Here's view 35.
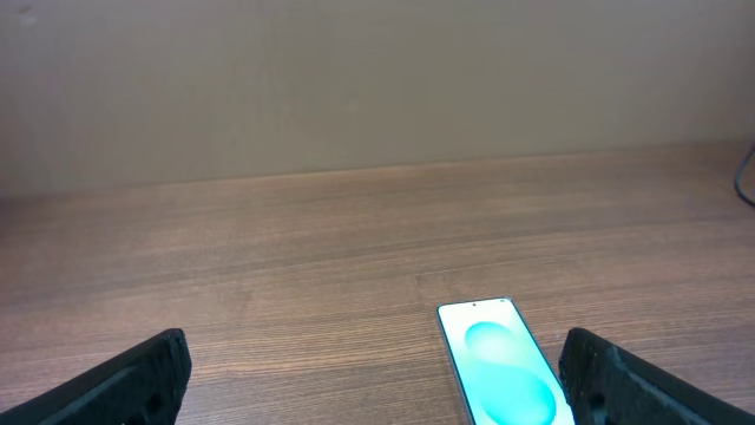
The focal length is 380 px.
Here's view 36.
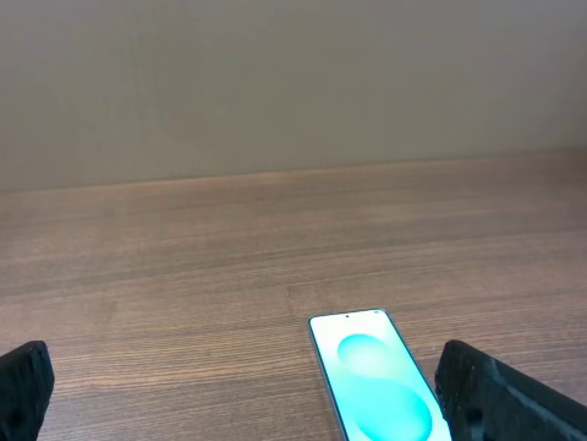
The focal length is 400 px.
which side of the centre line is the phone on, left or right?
Right
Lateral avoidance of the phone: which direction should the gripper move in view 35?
Left
